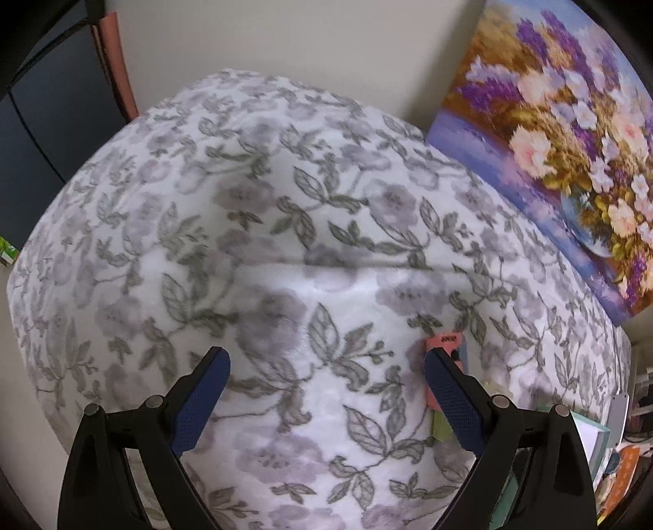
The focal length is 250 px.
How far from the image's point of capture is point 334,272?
0.719 ft

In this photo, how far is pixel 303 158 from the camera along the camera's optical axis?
0.285m

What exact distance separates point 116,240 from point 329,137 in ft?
1.016

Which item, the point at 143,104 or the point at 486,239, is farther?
the point at 143,104

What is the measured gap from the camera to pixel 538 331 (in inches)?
9.06

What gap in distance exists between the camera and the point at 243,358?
0.645 ft

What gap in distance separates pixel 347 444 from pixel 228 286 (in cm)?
17.5

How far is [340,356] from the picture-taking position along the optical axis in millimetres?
206

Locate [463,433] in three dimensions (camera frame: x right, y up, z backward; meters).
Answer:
(0.050, -0.055, -0.069)

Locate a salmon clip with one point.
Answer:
(447, 346)

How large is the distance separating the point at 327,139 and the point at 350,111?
9.4cm

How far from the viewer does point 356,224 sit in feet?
0.839

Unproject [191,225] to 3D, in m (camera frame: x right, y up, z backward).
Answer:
(-0.143, 0.060, -0.237)

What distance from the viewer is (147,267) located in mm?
215

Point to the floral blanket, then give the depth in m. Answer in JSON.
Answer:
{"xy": [252, 228], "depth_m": 0.242}

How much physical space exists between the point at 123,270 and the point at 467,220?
1.362 feet

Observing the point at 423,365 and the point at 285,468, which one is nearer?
the point at 285,468

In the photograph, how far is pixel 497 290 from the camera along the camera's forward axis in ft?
0.766
